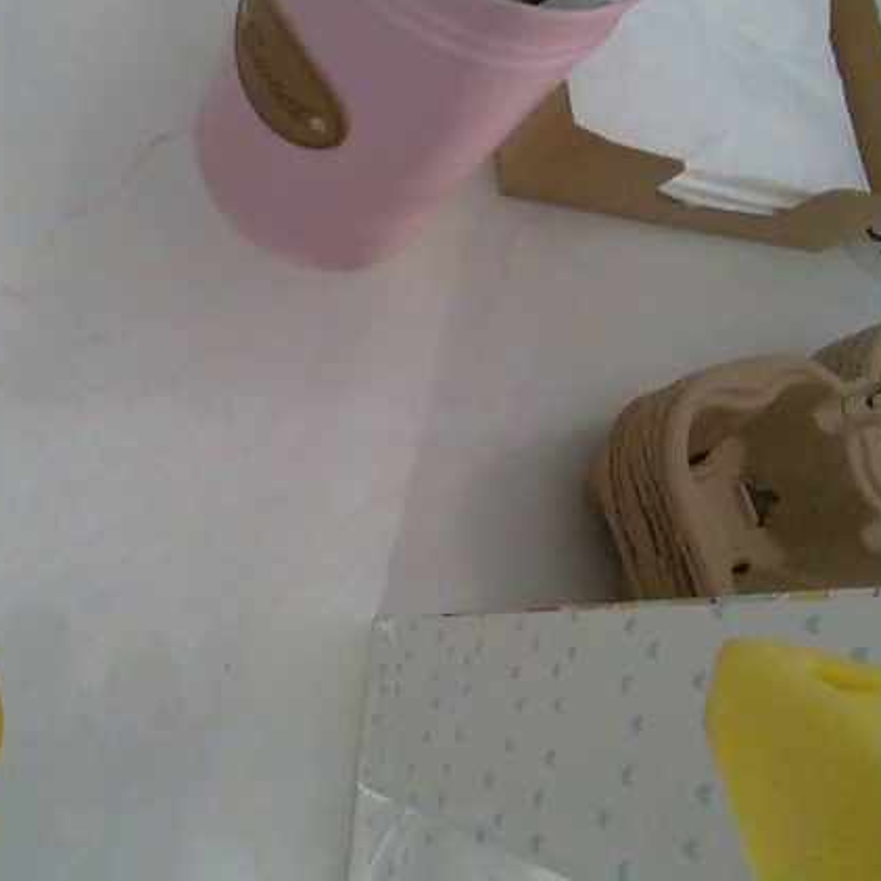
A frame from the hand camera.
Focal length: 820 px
Compute the distance along the gripper's forward axis from the finger tips to the cardboard napkin box seen at (715, 111). Round it.
=> Around 33cm forward.
You're trying to reach the cardboard napkin box seen at (715, 111). Move left or right?
=> Going by the photo, right.
how far up or down should you move the gripper, in its own frame, to line up on the cardboard napkin box seen at (715, 111)? Round it.
=> 2cm up in the tool frame.
